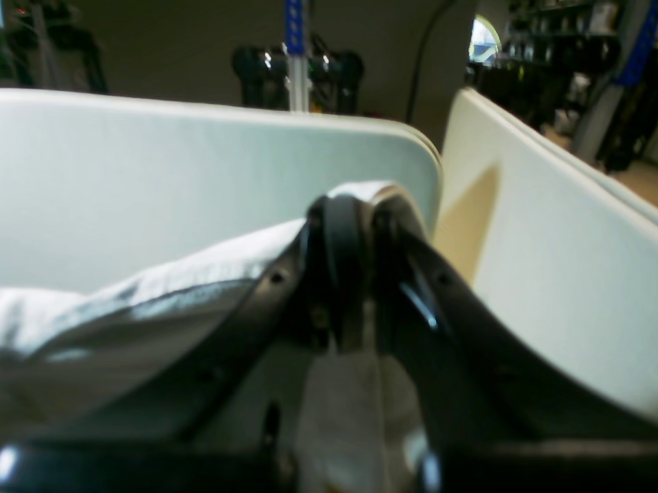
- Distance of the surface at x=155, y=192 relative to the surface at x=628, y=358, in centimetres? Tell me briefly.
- Looks like 48.6 cm.
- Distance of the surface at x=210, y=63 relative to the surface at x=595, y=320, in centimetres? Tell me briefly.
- Looks like 140.1 cm.
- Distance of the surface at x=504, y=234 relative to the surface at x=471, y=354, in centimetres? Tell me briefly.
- Looks like 39.0 cm.
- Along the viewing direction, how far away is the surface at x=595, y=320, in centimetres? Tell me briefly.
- It's roughly 26.1 cm from the lens.
